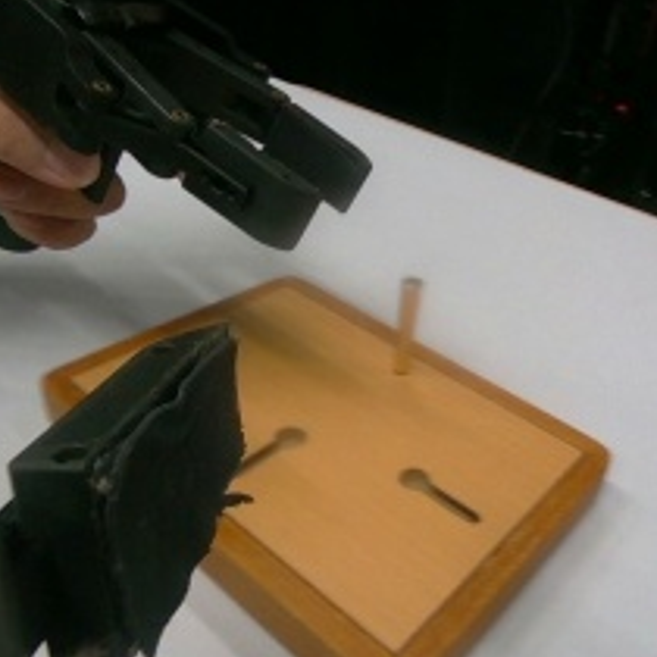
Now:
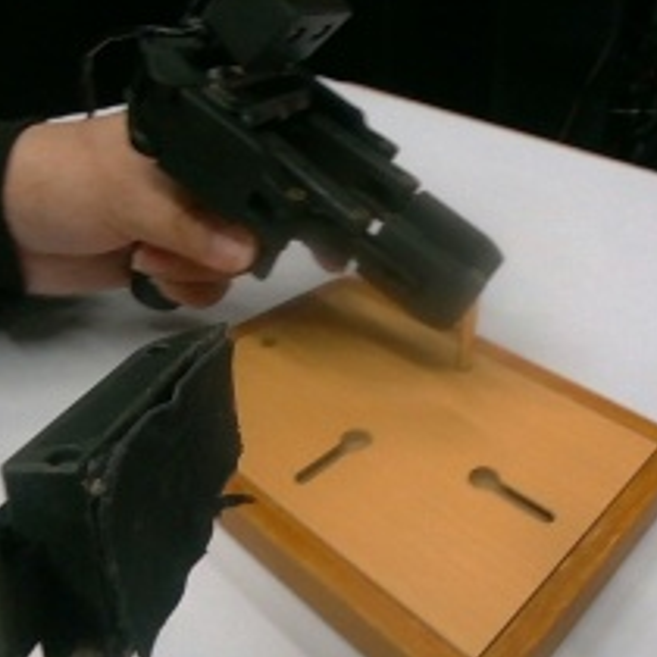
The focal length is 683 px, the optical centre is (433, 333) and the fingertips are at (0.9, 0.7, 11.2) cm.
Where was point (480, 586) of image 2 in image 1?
[405, 582]
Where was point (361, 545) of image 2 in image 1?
[290, 540]
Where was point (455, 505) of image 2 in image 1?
[385, 503]
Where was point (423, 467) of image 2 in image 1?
[357, 466]
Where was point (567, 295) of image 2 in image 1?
[504, 307]
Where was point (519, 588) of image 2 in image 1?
[442, 584]
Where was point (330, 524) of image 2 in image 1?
[260, 518]
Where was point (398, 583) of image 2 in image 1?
[325, 577]
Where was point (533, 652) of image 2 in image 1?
[453, 646]
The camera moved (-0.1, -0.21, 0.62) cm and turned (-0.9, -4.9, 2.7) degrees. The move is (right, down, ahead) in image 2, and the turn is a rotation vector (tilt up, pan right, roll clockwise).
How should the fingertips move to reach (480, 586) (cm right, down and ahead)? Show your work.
Same point in image 1: (405, 582)
Lens distortion: small
Corrected for the turn = (405, 582) rotated by (0.9, 4.9, -2.7) degrees = (475, 570)
Disparity in y = 570 - 586 = -16 px
Pixels from centre = 570 - 333 = 237 px
Depth = (focal length × move down - pixels from centre × move ahead) / disparity = (683 × (-0.21) - 237 × 0.62) / (-16) = (-143.43 - 146.94) / (-16) = -290.37 / (-16) = 18.1 cm
Right of the camera = (x - centre x) × depth / focal length = (480 - 433) × 18.1 / 683 = 1.2 cm
Down from the camera = (y - centre y) × depth / focal length = (586 - 333) × 18.1 / 683 = 6.7 cm
From the fingertips = (right, down, depth) - fingertips = (1.2, 6.7, 18.1) - (0.9, 0.7, 11.2) = (0.3, 6.0, 6.9) cm
Would the fingertips close on that exact spot? no
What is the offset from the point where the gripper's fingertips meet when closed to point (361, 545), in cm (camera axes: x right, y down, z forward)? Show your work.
Same point in image 1: (290, 540)
Lens distortion: small
Corrected for the turn = (290, 540) rotated by (0.9, 4.9, -2.7) degrees = (360, 531)
Disparity in y = 531 - 545 = -14 px
Pixels from centre = 531 - 333 = 198 px
Depth = (focal length × move down - pixels from centre × move ahead) / disparity = (683 × (-0.21) - 198 × 0.62) / (-14) = (-143.43 - 122.76) / (-14) = -266.19 / (-14) = 19.0 cm
Right of the camera = (x - centre x) × depth / focal length = (361 - 433) × 19.0 / 683 = -2.0 cm
Down from the camera = (y - centre y) × depth / focal length = (545 - 333) × 19.0 / 683 = 5.9 cm
From the fingertips = (right, down, depth) - fingertips = (-2.0, 5.9, 19.0) - (0.9, 0.7, 11.2) = (-2.9, 5.2, 7.8) cm
Would the fingertips close on that exact spot? no
